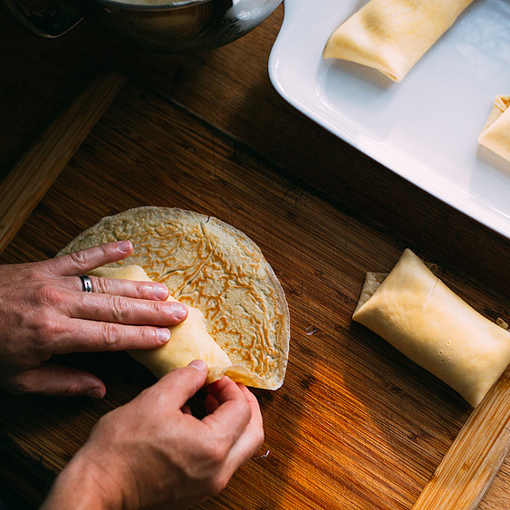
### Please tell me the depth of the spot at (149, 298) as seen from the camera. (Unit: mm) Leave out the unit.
492

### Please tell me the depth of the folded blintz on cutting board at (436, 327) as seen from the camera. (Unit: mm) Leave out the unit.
510

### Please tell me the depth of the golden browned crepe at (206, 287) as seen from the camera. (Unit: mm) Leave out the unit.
528

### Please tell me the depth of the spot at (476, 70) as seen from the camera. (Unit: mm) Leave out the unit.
550

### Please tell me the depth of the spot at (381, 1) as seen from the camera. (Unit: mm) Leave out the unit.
542

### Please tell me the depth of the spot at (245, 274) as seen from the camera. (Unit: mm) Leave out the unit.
528

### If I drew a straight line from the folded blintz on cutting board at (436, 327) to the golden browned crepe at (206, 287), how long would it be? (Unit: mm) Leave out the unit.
186

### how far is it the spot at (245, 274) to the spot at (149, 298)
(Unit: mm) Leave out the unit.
81

